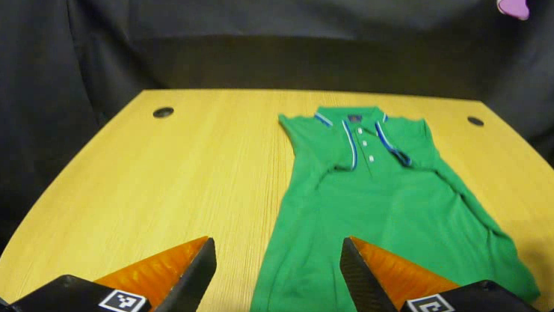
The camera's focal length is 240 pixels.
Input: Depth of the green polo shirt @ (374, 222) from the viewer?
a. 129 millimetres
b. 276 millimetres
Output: b. 276 millimetres
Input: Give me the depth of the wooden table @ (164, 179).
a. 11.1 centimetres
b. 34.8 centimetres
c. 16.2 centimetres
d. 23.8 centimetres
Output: b. 34.8 centimetres
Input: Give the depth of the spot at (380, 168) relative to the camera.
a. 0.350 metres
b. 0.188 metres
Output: a. 0.350 metres
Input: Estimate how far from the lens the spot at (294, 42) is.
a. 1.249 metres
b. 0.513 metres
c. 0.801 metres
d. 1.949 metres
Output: b. 0.513 metres
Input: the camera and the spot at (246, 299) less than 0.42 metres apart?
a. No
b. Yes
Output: b. Yes
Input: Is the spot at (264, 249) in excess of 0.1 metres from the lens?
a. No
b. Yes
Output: b. Yes
